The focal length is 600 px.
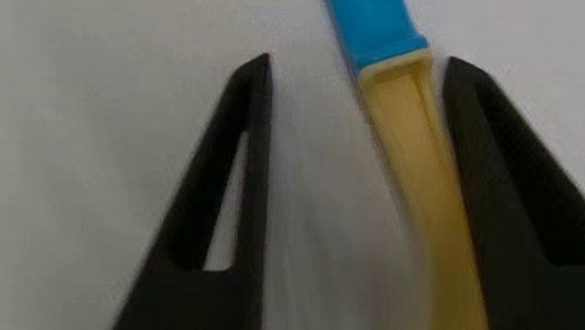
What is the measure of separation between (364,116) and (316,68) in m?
0.013

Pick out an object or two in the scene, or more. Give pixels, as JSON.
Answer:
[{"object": "spoon", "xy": [366, 46]}]

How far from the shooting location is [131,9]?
0.110 m

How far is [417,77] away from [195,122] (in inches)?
1.61

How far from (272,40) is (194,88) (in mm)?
17

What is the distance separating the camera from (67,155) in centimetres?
11.1

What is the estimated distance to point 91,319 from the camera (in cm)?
11.2

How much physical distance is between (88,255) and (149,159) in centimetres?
2.0

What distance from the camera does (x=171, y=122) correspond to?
4.34 inches

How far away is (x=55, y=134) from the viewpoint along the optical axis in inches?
4.36

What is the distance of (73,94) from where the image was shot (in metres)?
0.110

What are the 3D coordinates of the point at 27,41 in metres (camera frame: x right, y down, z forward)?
(-0.049, -0.023, 0.110)

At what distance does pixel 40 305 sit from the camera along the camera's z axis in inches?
4.40

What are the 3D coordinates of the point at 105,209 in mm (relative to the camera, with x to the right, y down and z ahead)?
(-34, 8, 111)

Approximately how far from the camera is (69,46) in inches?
4.34
